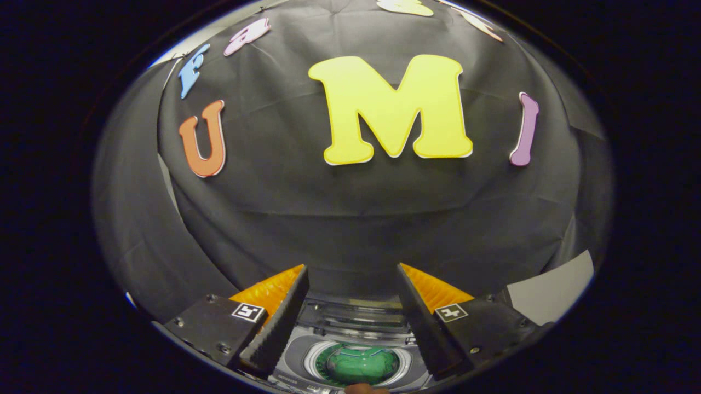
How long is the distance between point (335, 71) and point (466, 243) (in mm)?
715

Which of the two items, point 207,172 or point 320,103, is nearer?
point 320,103

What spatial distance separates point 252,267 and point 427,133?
38.34 inches

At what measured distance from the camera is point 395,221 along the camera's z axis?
0.499 m

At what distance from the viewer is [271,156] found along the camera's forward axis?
448 millimetres

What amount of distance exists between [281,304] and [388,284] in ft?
2.107

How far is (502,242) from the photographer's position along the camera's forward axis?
19.31 inches

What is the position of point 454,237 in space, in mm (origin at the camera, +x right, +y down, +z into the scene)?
(327, 144, 507)

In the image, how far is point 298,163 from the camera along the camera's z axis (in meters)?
0.450

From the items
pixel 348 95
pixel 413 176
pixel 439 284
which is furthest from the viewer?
pixel 413 176

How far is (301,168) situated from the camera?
0.456 meters

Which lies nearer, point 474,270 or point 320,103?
point 320,103

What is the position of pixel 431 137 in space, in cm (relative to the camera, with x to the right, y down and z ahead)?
(18.1, -16.8, 36.7)

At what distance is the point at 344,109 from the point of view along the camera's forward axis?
14.14 inches

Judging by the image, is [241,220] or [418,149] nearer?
[418,149]

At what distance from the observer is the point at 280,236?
1.939 ft

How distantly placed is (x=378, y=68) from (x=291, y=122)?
0.890 feet

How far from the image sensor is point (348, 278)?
624mm

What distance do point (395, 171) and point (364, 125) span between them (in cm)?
15.1

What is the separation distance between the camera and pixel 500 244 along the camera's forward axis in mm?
495

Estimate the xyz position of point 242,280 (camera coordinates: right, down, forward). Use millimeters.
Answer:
(-691, 571, 792)

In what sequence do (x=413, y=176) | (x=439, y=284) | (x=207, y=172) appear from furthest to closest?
1. (x=207, y=172)
2. (x=413, y=176)
3. (x=439, y=284)

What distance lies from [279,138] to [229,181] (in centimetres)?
28.6
